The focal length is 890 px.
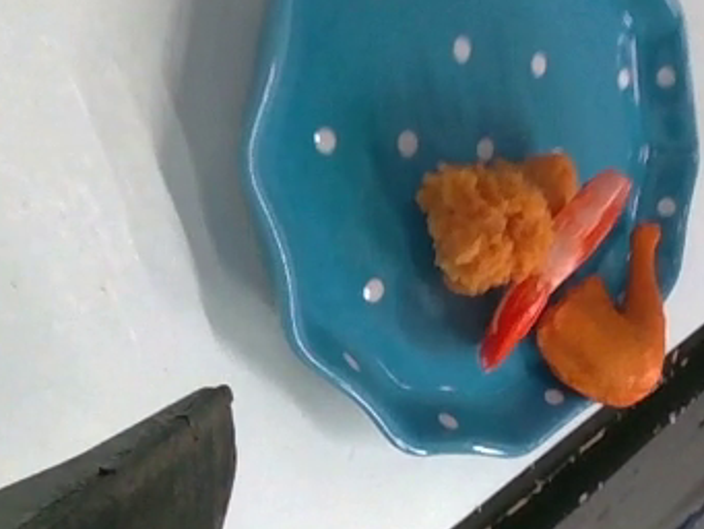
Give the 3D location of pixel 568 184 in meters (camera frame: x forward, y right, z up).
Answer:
(0.287, 0.072, 0.026)

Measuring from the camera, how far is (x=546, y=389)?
0.312 metres

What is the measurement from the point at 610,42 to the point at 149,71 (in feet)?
0.566

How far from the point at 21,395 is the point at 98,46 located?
0.279 ft

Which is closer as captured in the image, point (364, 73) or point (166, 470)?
point (166, 470)

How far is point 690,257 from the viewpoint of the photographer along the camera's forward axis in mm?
388

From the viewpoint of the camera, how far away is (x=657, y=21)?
12.70 inches

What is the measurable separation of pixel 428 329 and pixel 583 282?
71 millimetres

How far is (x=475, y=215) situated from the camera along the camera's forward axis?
0.830 feet

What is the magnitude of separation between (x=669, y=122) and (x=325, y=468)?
186 mm

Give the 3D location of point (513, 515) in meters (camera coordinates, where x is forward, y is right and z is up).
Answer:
(0.338, 0.063, -0.098)

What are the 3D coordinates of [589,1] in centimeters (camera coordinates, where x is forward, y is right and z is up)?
(31.2, 8.5, 9.4)

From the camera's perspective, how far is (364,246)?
267 mm

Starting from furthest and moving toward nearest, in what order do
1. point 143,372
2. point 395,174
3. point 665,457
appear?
point 665,457 → point 395,174 → point 143,372

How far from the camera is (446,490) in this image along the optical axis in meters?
0.311

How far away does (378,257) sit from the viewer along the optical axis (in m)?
0.270

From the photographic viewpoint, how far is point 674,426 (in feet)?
1.283

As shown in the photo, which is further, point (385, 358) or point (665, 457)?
point (665, 457)

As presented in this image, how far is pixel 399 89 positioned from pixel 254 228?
60 mm

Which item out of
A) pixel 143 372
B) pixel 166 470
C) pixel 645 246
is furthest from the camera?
pixel 645 246

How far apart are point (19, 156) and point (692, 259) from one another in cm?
28.7

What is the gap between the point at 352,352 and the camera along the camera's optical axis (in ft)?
0.862

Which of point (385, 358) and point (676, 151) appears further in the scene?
point (676, 151)
